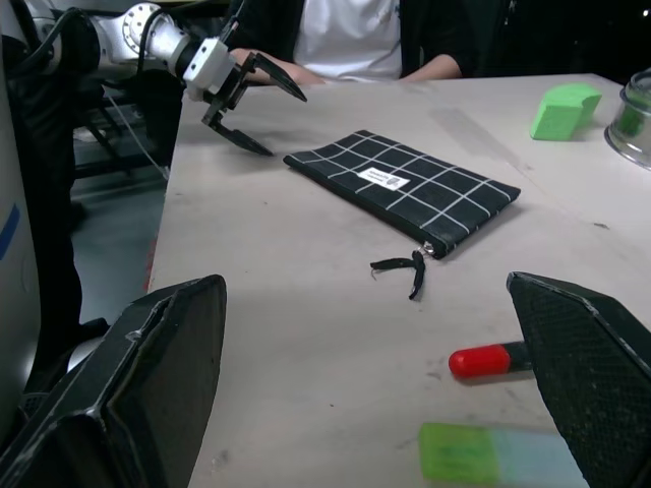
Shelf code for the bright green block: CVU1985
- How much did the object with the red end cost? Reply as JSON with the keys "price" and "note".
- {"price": null, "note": "The photo doesn't show what it cost."}
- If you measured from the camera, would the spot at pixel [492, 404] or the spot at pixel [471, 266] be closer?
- The spot at pixel [492, 404].
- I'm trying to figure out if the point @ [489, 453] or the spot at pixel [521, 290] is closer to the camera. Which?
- The spot at pixel [521, 290].
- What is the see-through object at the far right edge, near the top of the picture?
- A clear glass jar
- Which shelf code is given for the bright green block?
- CVU1985
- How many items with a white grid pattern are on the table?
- There is one item with a white grid pattern on the table.
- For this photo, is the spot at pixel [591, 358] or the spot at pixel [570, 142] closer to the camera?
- The spot at pixel [591, 358].
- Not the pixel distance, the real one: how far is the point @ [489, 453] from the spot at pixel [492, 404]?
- 33 mm.
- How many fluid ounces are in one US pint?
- 16 US fluid ounces
